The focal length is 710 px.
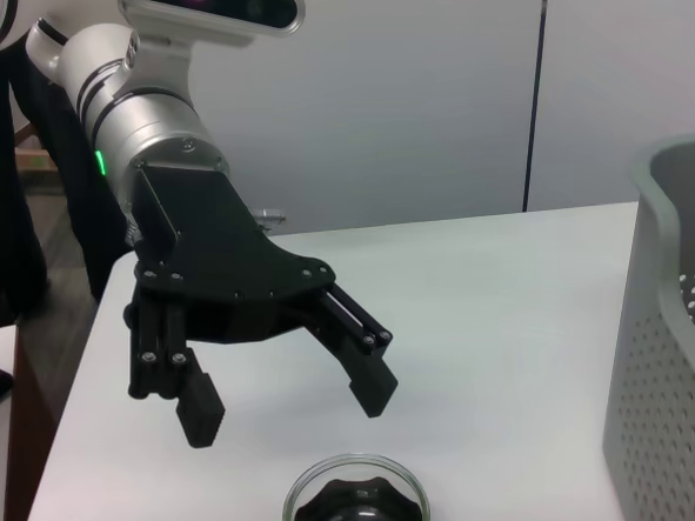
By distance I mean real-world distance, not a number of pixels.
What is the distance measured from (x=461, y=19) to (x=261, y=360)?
0.381 metres

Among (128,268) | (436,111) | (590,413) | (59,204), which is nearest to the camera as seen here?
(590,413)

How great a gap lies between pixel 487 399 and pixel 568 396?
0.054 m

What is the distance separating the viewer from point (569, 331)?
0.536m

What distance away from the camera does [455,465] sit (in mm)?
438

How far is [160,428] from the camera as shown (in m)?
0.481

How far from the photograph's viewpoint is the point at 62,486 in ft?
1.470

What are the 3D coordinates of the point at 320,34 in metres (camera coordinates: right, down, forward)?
(-0.026, -0.216, 0.685)

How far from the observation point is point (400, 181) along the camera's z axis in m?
0.785

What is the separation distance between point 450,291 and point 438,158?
23.1 cm

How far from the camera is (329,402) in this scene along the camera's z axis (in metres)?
0.489

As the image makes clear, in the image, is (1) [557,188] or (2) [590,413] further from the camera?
(1) [557,188]

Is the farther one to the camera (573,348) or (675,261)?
(573,348)

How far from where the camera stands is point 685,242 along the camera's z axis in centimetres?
40.3

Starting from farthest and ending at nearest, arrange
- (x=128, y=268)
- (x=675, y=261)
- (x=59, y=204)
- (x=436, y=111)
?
1. (x=59, y=204)
2. (x=436, y=111)
3. (x=128, y=268)
4. (x=675, y=261)

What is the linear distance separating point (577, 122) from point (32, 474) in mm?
717

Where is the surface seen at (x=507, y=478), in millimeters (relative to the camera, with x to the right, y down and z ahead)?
(96, 130, 427)

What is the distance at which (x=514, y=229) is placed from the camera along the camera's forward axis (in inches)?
25.99

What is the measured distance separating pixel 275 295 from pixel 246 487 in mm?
177

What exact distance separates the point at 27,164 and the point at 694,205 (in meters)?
2.316

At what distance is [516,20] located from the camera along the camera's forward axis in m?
0.686

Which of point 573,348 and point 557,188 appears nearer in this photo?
point 573,348

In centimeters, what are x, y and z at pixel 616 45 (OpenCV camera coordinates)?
(26.2, -20.9, 69.8)
